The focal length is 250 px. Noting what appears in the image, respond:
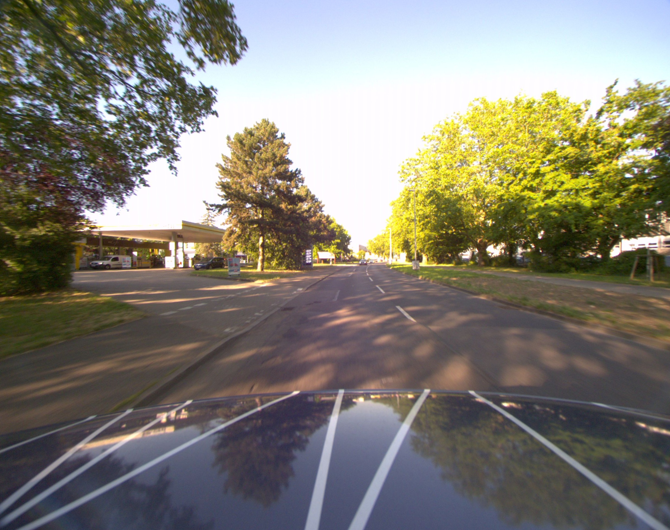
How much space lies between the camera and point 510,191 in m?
25.2

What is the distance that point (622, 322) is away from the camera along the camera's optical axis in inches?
266

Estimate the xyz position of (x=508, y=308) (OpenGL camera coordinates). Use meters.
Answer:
(6.12, -1.54, -8.77)

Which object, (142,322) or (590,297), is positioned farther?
(590,297)

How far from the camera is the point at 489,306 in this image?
31.4 ft

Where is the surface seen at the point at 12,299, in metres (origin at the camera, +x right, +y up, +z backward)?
(-12.32, -1.31, -10.04)

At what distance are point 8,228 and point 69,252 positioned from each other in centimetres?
173

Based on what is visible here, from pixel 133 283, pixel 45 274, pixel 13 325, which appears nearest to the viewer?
pixel 13 325

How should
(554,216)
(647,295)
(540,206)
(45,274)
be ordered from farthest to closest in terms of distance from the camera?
(540,206) → (554,216) → (647,295) → (45,274)

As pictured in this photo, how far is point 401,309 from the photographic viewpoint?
9.27 meters

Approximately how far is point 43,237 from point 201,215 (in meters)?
52.0

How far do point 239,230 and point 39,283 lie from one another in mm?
17890

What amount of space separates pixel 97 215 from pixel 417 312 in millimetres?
14341

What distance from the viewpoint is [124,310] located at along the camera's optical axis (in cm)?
785

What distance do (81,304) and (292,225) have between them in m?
21.2

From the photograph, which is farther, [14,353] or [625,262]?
[625,262]

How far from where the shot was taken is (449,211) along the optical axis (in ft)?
82.6

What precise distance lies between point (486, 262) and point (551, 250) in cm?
1250

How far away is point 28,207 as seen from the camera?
37.4 ft

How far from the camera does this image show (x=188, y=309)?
342 inches

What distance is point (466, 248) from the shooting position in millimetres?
47098

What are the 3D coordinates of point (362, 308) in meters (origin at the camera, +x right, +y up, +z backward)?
(1.06, -1.68, -9.85)

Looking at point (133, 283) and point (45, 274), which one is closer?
point (45, 274)
